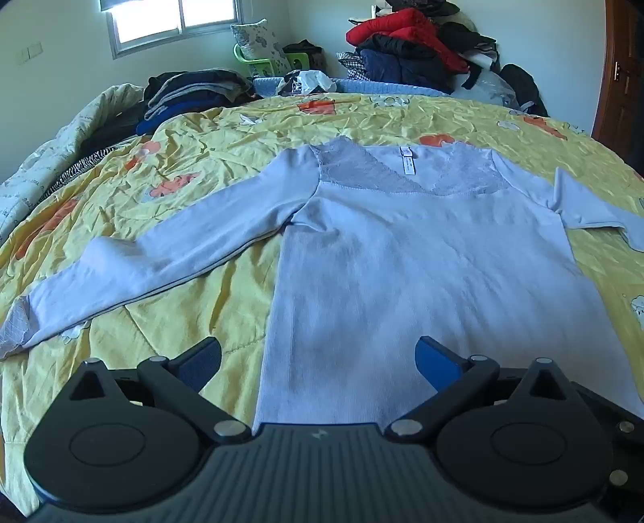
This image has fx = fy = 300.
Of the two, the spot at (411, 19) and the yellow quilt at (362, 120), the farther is the spot at (411, 19).
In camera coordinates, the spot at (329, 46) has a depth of 2.072 m.
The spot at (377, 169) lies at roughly 0.351 m from the camera.
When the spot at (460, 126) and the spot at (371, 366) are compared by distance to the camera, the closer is the spot at (371, 366).
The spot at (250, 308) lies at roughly 0.217 m from the camera.
